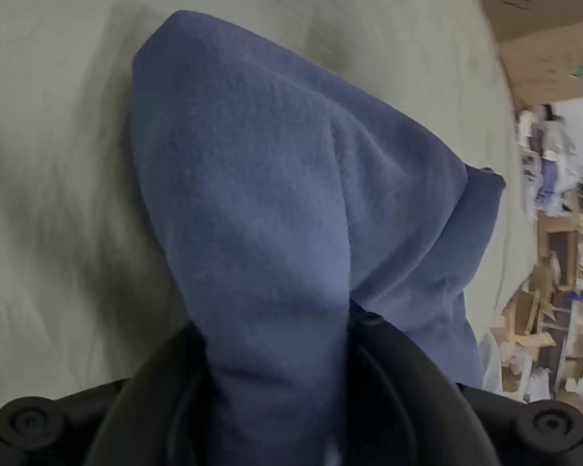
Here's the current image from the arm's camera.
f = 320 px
[request] I want to know how far the spot at pixel (391, 103) is from the camera. Use metres. Leave out the unit.
[reply] 0.196
[request] How much is the distance from the spot at pixel (71, 164) to the spot at pixel (464, 80)? Use metres. Leave out the unit.
[reply] 0.422
[request] The spot at pixel (524, 158) closer than 1.4 m to the lens? (yes/no)
[reply] yes
[request] What's the range from the camera to the spot at pixel (102, 98)? Use metres. Leave out the unit.
[reply] 0.082
